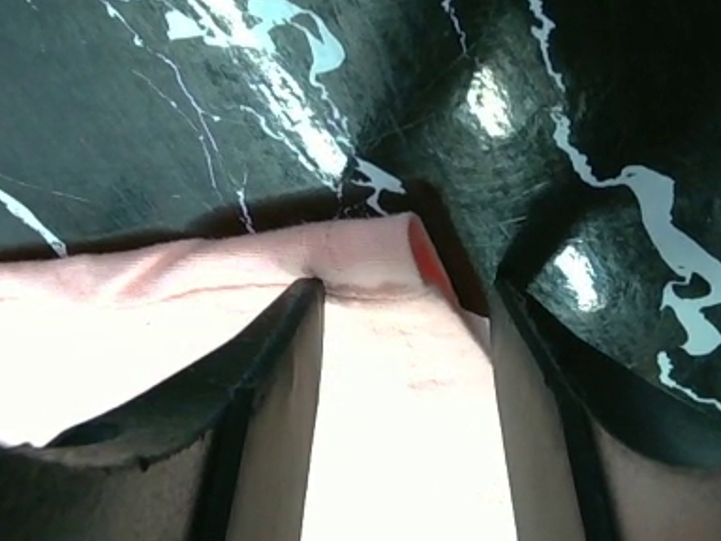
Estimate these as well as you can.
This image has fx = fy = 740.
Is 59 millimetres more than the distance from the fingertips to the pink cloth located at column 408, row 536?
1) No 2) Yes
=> 1
